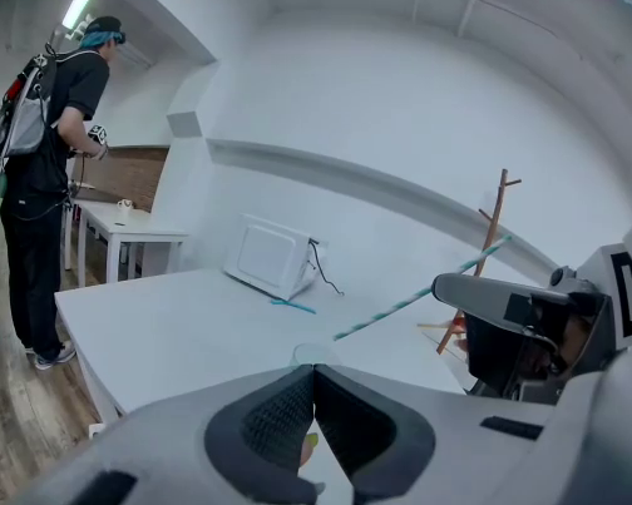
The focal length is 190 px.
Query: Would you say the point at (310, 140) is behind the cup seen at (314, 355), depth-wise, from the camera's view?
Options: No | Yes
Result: Yes
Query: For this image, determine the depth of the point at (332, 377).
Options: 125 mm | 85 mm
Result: 85 mm
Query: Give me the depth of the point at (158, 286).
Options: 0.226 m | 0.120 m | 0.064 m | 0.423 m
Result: 0.423 m
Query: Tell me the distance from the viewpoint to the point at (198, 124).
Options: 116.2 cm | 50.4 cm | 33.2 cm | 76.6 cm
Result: 116.2 cm
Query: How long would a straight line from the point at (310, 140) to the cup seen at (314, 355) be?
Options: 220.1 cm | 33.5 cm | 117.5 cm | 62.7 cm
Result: 117.5 cm
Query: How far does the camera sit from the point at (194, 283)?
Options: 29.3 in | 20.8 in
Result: 20.8 in
